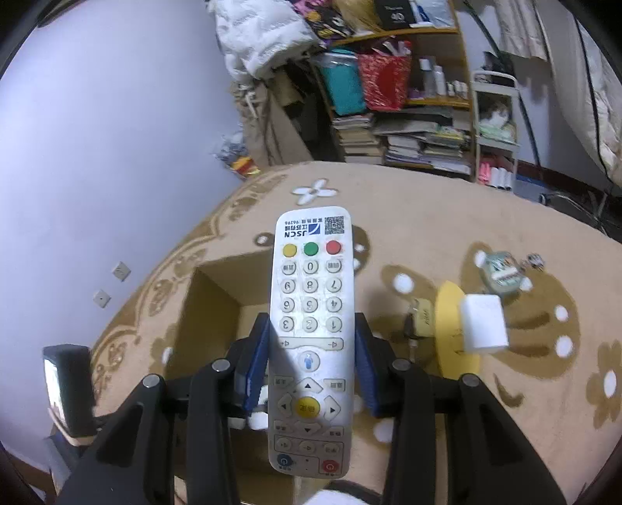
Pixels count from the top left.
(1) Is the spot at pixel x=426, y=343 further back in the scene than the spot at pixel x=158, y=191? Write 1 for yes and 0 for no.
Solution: 0
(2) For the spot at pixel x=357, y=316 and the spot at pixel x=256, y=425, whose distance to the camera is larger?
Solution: The spot at pixel x=256, y=425 sits farther back.
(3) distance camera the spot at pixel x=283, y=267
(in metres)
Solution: Roughly 0.12 m from the viewpoint.
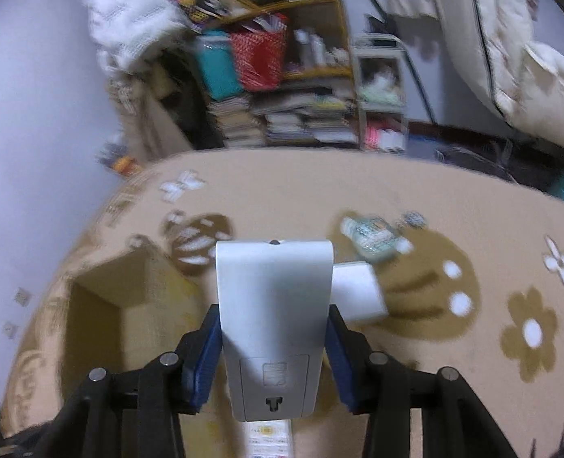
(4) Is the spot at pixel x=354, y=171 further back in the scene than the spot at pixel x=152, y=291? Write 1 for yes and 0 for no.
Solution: 1
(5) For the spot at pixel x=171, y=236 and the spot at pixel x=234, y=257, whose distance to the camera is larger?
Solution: The spot at pixel x=171, y=236 sits farther back.
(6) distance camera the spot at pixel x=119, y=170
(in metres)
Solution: Roughly 1.10 m from the viewpoint.
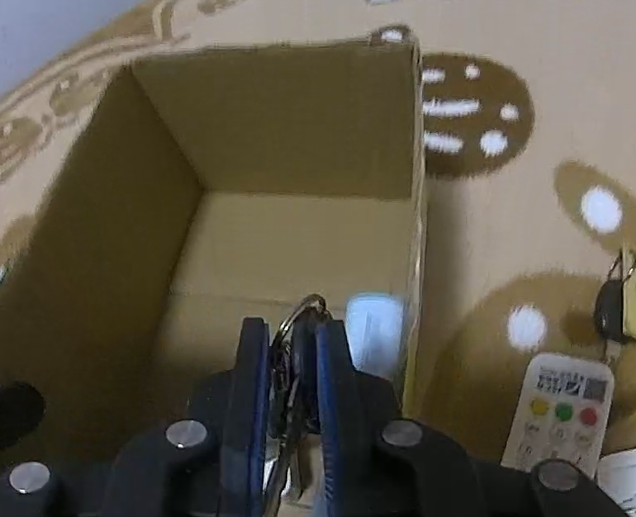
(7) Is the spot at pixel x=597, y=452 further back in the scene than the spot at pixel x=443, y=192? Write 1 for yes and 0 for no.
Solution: 0
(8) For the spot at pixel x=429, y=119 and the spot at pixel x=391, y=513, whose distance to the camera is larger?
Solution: The spot at pixel x=429, y=119 sits farther back.
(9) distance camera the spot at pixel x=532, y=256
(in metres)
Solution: Roughly 0.25 m from the viewpoint.
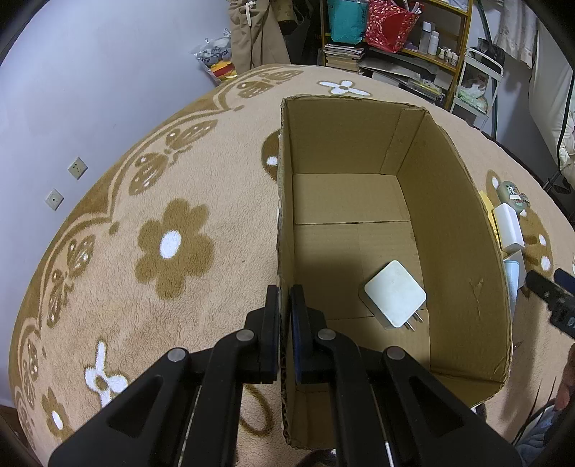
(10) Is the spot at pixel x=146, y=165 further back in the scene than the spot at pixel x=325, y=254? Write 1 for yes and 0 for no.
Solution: 1
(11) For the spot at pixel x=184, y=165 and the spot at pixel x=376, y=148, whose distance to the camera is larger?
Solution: The spot at pixel x=184, y=165 sits farther back.
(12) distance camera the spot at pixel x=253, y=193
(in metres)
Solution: Roughly 0.26 m from the viewpoint.
